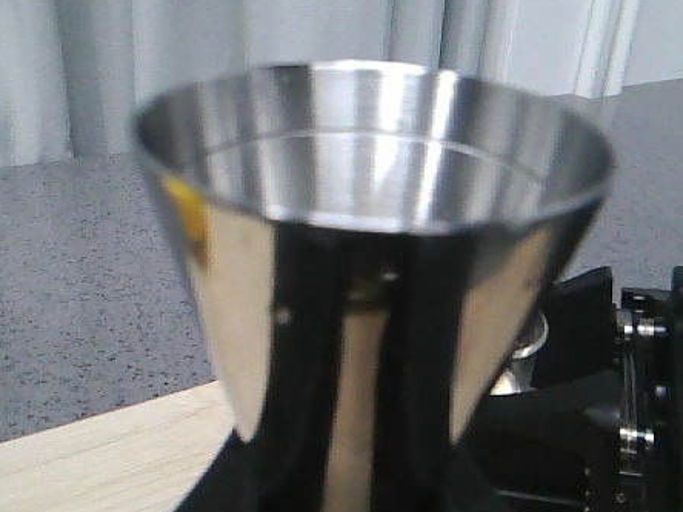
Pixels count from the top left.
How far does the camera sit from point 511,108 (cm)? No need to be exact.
Around 10 centimeters
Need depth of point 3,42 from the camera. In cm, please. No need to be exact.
Around 51 centimeters
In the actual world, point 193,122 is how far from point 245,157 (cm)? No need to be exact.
Around 1 centimeter
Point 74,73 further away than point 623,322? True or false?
True
